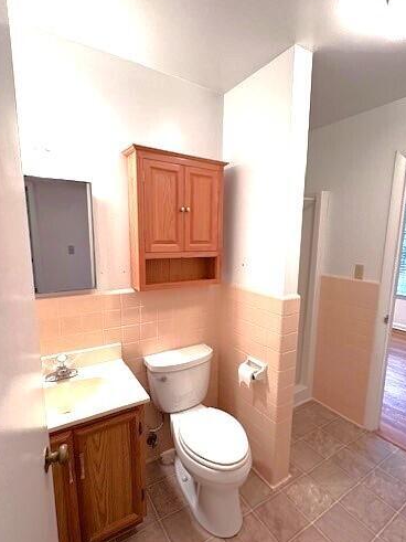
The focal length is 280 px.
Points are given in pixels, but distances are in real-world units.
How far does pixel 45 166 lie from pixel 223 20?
102cm

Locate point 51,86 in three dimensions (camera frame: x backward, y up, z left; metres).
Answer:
(-1.39, 0.85, 0.70)

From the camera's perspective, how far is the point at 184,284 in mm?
1692

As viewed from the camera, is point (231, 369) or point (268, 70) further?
point (231, 369)

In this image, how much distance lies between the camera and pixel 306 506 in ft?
4.95

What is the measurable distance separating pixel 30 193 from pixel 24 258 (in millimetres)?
737

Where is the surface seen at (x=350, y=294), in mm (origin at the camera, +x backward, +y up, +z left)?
(-2168, -188, -1158)

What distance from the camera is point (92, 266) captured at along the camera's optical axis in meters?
1.55

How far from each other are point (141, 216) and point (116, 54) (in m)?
0.83

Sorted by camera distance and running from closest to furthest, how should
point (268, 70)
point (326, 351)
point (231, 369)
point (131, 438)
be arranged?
point (131, 438) < point (268, 70) < point (231, 369) < point (326, 351)

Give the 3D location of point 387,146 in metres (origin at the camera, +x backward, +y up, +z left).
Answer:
(-1.92, 0.85, -1.27)

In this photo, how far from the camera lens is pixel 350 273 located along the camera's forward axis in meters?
2.18

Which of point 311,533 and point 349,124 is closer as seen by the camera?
point 311,533

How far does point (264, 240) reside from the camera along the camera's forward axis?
162 centimetres

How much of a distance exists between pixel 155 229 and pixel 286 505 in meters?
1.70

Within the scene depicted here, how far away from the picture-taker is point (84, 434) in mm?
1184

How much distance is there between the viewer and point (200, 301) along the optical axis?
1900mm

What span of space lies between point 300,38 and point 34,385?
5.73 feet

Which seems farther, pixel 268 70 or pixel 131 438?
pixel 268 70

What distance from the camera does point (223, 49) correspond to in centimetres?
143

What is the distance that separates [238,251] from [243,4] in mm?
1131

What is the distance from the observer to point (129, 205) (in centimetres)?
159

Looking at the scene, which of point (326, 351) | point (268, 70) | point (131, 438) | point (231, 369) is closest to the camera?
point (131, 438)
